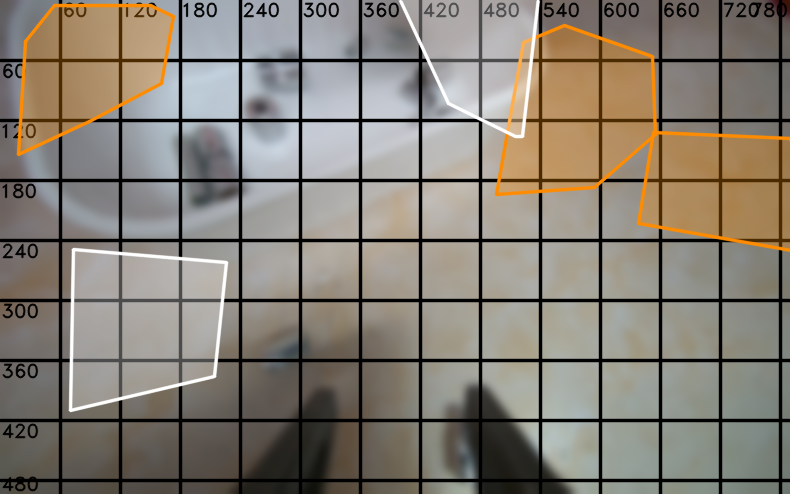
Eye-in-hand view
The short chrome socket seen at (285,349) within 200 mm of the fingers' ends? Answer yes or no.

yes

